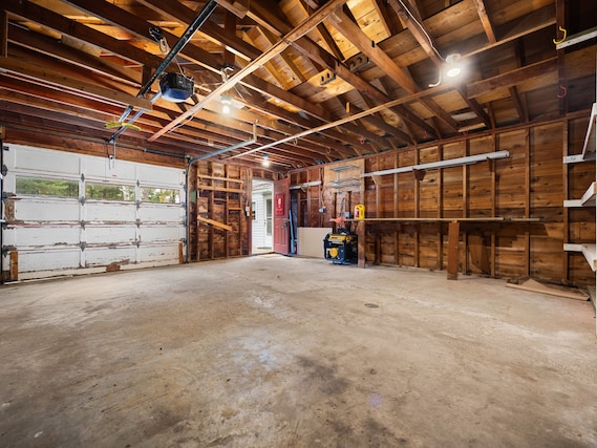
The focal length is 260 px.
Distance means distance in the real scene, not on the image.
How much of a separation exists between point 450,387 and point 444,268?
4.57 metres

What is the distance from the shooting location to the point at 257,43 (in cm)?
314

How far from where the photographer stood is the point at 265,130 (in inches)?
217

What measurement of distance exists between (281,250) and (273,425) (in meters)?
7.68

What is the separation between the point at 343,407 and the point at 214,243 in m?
6.73

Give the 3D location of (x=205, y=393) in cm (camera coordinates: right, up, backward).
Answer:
(-58, -104, -155)

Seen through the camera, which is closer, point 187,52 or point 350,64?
point 187,52

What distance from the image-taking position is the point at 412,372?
184 cm

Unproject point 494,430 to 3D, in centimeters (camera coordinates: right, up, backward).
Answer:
(98, -104, -135)

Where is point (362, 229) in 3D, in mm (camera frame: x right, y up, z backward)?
(1526, -128, -6367)

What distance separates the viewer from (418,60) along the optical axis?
3273 mm

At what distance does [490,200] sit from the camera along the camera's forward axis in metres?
5.21

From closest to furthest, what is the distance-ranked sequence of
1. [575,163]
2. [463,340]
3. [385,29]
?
[463,340]
[385,29]
[575,163]

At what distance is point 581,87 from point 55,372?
23.0 ft

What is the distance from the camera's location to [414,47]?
307 centimetres

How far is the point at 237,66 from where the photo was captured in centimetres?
316

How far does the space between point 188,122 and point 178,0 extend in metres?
2.60

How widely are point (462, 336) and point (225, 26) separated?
3.80 m

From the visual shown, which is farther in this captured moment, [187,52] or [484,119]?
[484,119]

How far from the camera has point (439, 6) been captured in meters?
2.62

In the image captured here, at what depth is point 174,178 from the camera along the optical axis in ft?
22.0

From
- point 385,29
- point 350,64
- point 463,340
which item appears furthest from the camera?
point 350,64

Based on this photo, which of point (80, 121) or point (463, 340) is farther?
point (80, 121)
